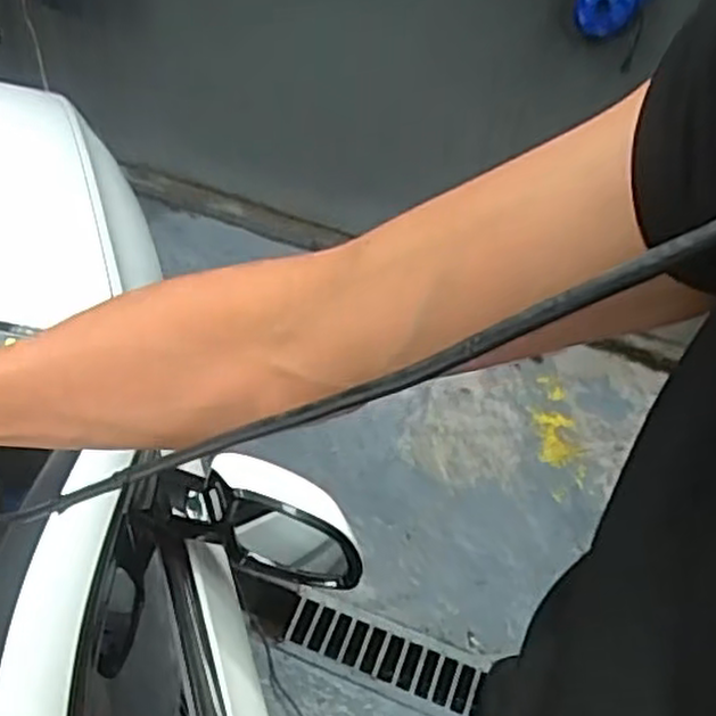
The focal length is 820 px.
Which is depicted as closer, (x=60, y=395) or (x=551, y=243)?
(x=551, y=243)

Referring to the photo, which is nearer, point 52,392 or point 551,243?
point 551,243

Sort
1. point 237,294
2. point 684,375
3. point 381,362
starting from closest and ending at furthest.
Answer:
1. point 684,375
2. point 381,362
3. point 237,294

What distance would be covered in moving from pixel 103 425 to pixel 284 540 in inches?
31.99

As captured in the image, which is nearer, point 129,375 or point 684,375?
point 684,375

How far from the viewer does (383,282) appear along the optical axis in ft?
1.131

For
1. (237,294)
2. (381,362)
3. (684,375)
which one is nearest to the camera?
(684,375)

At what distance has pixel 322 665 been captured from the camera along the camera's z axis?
7.086 ft

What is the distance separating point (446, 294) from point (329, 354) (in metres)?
0.063

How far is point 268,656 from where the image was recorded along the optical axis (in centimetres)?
213.6

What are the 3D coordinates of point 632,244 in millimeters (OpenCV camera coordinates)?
(85, -33, 291)

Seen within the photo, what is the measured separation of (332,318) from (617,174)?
0.403 ft

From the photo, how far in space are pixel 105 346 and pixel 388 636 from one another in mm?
2025

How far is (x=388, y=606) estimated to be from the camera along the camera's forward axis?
2.331 meters

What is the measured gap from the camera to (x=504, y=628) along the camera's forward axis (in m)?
2.315

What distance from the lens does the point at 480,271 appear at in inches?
12.84

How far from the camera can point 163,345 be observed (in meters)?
0.392

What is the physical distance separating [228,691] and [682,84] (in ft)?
3.153

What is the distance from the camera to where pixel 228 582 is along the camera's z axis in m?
1.156

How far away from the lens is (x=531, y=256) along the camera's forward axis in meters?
0.314

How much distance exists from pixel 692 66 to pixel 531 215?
6.1 centimetres

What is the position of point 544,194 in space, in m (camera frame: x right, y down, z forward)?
(0.062, -0.053, 0.312)

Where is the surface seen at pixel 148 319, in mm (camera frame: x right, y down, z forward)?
(-102, -18, 395)
